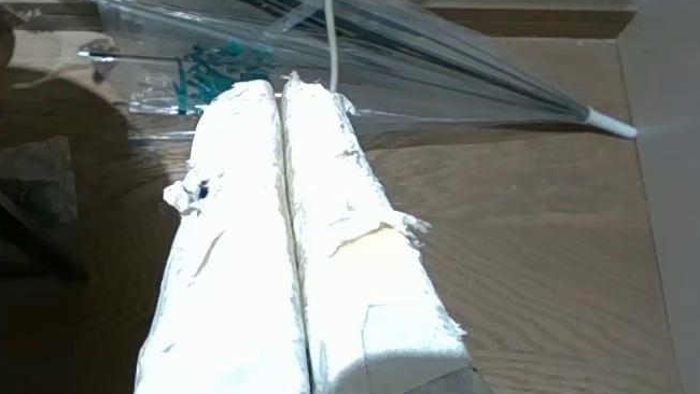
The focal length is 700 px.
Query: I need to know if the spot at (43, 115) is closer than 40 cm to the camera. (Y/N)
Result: N.
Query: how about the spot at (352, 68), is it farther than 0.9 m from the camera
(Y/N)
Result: N.
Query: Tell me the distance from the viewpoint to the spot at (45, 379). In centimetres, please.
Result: Estimated at 66.2 cm.
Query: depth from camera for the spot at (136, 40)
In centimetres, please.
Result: Somewhere near 72.6 cm.
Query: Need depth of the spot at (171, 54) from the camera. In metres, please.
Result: That's 0.729 m.
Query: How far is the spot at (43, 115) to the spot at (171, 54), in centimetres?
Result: About 17.8 cm apart.
